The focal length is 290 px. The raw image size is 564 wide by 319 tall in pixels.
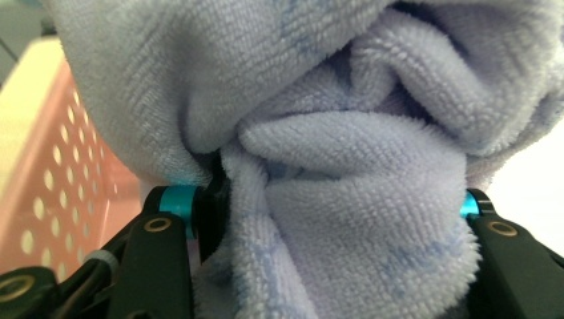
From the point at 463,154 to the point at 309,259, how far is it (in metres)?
0.043

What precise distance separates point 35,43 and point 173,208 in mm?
365

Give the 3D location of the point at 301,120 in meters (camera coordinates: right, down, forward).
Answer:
(0.004, -0.009, 0.064)

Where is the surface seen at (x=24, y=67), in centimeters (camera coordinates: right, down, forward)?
(-25.7, -9.2, 28.6)

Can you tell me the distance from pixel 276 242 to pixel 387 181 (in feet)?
0.093

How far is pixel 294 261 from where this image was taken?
0.223 feet

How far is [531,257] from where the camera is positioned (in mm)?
61

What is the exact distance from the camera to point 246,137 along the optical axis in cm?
6.9

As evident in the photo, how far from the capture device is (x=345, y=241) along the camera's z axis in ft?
0.208

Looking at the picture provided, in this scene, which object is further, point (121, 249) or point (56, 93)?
point (56, 93)

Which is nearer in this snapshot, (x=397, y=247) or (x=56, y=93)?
(x=397, y=247)

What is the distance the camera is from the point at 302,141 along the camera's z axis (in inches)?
2.47

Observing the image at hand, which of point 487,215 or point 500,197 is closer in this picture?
point 487,215

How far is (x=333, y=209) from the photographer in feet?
0.200

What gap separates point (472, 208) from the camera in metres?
0.076

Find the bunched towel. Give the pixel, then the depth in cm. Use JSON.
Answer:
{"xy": [333, 133], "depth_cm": 6.1}

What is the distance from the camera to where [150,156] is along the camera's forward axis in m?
0.081

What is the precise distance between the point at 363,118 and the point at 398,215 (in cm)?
2.1

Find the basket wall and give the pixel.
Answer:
(53, 173)
